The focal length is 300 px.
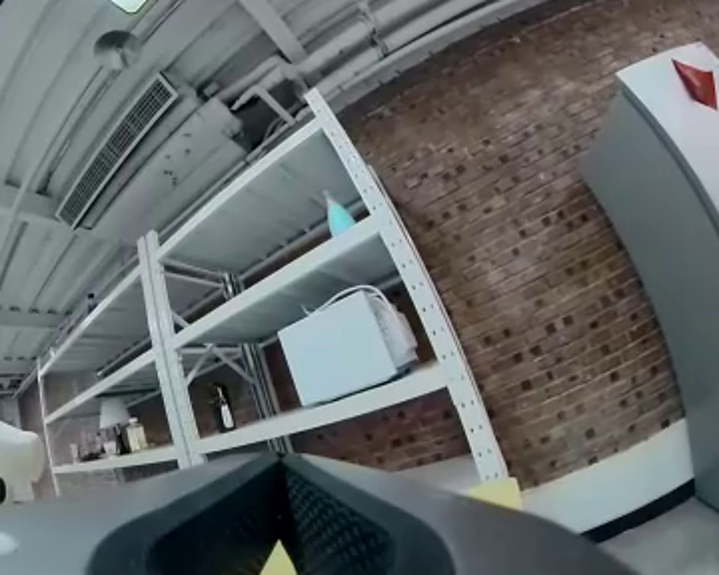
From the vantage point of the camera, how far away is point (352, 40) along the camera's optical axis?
48.43 inches

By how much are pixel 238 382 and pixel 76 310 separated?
2.669 m

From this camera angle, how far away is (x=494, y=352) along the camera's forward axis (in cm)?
124.2

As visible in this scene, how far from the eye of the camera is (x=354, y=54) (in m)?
1.353

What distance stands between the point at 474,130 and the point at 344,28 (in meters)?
0.962

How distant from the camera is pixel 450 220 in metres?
1.387

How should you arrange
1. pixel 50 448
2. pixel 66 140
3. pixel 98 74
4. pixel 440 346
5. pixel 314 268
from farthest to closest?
pixel 50 448, pixel 66 140, pixel 98 74, pixel 314 268, pixel 440 346

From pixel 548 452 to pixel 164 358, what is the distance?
1.604m

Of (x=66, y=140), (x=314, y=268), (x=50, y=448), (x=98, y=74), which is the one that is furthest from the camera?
(x=50, y=448)

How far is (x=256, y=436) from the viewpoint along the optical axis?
815 mm

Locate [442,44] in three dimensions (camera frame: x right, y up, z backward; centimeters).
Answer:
(53.2, 136.9, -149.6)

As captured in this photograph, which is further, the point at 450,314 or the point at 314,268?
the point at 450,314

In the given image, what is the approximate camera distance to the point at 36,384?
2.754 meters

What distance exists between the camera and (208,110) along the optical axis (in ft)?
4.223

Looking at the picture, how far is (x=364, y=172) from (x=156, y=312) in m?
0.961

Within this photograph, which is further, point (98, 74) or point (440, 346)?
point (98, 74)

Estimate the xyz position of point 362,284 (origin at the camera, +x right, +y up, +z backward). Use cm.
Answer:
(1.4, 1.3, -129.5)

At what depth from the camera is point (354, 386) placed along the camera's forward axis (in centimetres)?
76.8

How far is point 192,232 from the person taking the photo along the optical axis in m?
1.056

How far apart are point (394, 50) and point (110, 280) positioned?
2.721 meters

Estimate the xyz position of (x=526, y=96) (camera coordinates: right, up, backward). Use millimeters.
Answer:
(863, 934, -1337)

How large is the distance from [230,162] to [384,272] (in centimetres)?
117.7

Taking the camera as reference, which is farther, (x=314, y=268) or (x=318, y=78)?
(x=318, y=78)
